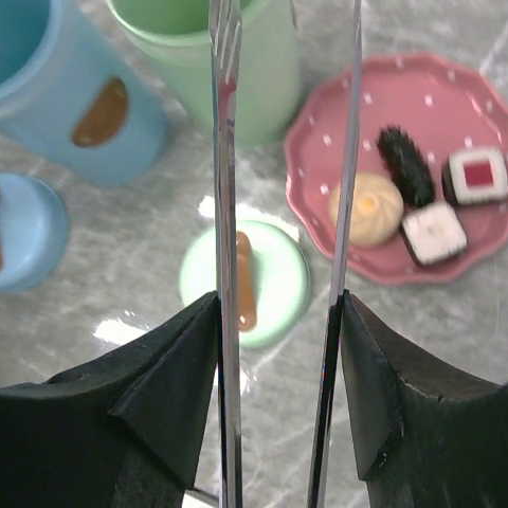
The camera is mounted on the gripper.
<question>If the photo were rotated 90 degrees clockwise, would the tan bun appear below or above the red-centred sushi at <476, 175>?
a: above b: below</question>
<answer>a: above</answer>
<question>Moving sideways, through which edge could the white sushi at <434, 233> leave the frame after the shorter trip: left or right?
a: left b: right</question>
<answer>b: right</answer>
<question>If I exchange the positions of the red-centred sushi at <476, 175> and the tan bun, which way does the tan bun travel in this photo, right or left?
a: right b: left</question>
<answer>a: right</answer>
